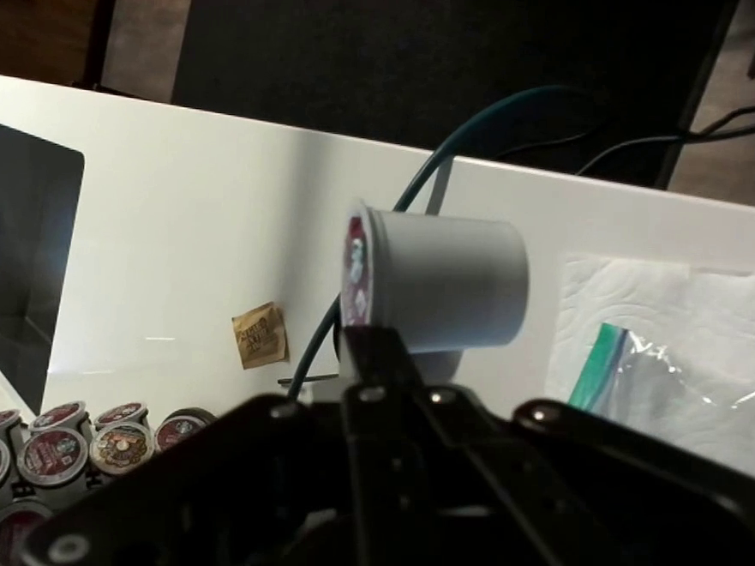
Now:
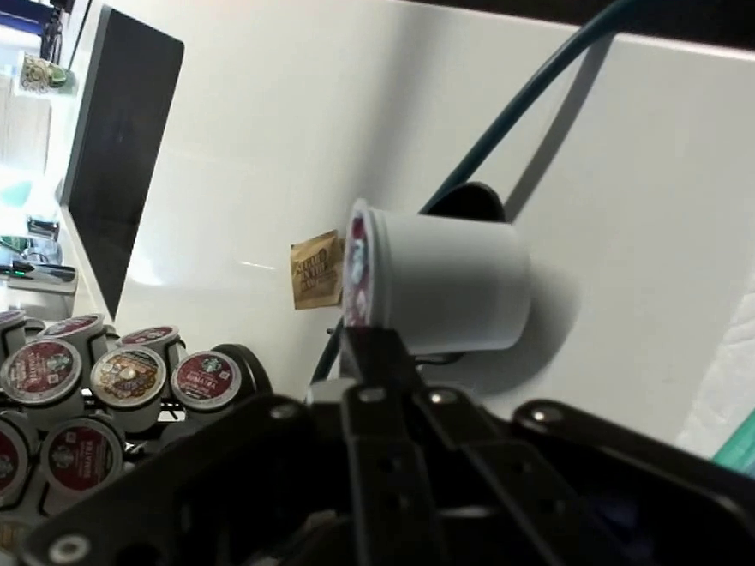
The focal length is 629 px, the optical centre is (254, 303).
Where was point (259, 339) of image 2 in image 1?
[214, 399]
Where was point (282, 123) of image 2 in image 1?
[203, 221]
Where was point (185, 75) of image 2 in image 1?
[90, 181]
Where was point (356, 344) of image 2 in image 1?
on the gripper
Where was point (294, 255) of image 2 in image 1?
[236, 326]
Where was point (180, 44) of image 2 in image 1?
[79, 154]
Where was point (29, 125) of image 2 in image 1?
out of view
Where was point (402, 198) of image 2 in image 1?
[323, 272]
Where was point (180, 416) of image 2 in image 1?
hidden
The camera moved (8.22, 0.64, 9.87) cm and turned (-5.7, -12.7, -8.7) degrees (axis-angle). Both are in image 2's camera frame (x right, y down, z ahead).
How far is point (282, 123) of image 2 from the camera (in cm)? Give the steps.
Same point in image 1: (203, 221)
Lens distortion: small
Corrected for the turn = (203, 221) rotated by (5.7, 12.7, 8.7) degrees = (361, 159)
Disparity in x = 361 - 282 = 79 px
Pixels from centre = 361 - 254 = 107 px
Depth = (focal length × move right - pixels from centre × move ahead) / disparity = (629 × 8.22 - 107 × 9.87) / 79 = (5170.38 - 1056.09) / 79 = 4114.29 / 79 = 52.1 cm
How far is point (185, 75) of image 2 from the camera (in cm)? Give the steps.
Same point in image 1: (90, 181)
Lens distortion: small
Corrected for the turn = (90, 181) rotated by (5.7, 12.7, 8.7) degrees = (255, 106)
Disparity in x = 255 - 185 = 70 px
Pixels from centre = 255 - 254 = 1 px
Depth = (focal length × move right - pixels from centre × move ahead) / disparity = (629 × 8.22 - 1 × 9.87) / 70 = (5170.38 - 9.87) / 70 = 5160.51 / 70 = 73.7 cm
